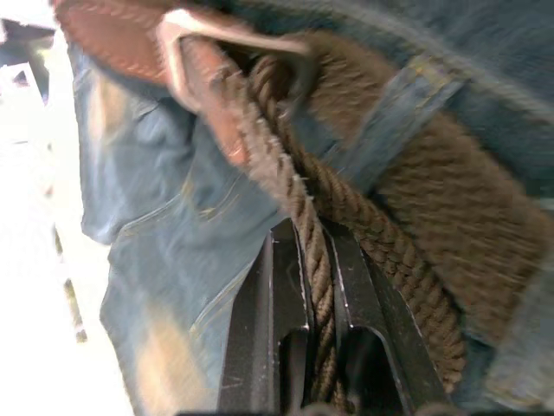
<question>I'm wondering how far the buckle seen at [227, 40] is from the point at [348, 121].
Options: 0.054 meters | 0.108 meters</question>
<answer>0.054 meters</answer>
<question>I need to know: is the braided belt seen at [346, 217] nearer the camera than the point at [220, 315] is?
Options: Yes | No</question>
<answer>Yes</answer>
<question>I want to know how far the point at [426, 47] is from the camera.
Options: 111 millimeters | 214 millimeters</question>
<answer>111 millimeters</answer>
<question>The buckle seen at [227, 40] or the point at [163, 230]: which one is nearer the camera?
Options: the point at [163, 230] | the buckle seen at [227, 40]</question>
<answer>the buckle seen at [227, 40]</answer>
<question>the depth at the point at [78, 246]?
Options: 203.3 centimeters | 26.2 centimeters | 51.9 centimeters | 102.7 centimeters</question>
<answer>51.9 centimeters</answer>
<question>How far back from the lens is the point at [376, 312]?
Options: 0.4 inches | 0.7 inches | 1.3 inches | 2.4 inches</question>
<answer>2.4 inches</answer>
